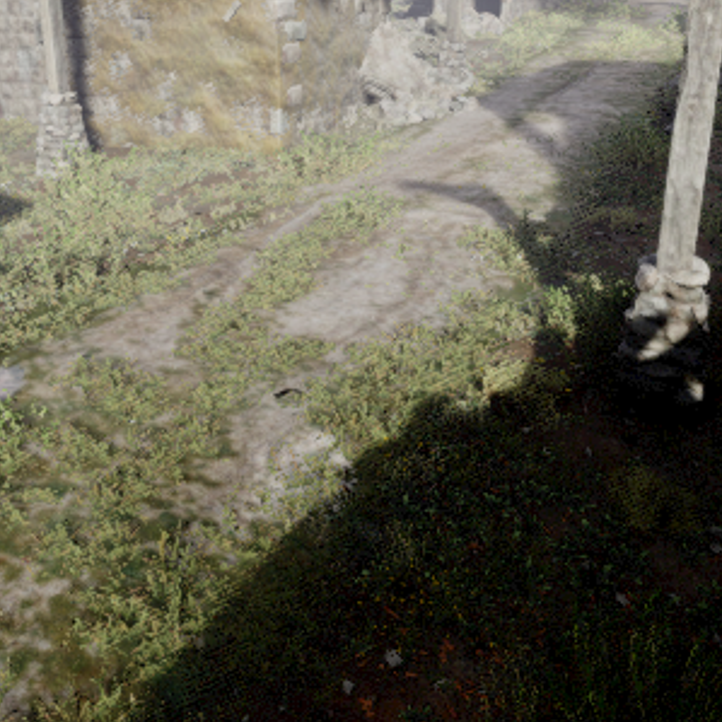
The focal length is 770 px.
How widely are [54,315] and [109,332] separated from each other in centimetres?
100

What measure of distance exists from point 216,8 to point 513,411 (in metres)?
10.9

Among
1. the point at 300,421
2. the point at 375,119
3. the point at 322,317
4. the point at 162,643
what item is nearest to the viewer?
the point at 162,643

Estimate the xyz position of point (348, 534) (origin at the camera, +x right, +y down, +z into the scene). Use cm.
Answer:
(-9, 117, 573)

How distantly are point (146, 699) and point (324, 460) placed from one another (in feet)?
7.11

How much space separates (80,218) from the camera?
11.7m

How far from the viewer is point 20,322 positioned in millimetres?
8486

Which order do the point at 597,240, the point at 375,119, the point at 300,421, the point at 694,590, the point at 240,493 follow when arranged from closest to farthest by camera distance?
the point at 694,590, the point at 240,493, the point at 300,421, the point at 597,240, the point at 375,119

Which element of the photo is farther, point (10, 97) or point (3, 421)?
point (10, 97)

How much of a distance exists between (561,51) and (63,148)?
1645cm

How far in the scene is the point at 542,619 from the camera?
5.03m

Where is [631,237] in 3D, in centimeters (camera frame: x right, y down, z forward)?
(380, -179, 1083)

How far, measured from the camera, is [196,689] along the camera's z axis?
4610 millimetres

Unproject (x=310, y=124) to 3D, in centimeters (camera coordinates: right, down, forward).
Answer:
(-108, -511, 1589)

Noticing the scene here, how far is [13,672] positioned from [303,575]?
1.76 m

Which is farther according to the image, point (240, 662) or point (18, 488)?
point (18, 488)

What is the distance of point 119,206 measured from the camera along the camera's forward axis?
478 inches

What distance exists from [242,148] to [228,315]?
767 cm

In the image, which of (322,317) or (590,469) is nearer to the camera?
(590,469)

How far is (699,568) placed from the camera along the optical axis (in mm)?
5462

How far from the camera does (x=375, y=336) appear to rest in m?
8.02

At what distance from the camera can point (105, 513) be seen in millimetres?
5728

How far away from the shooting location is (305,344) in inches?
314
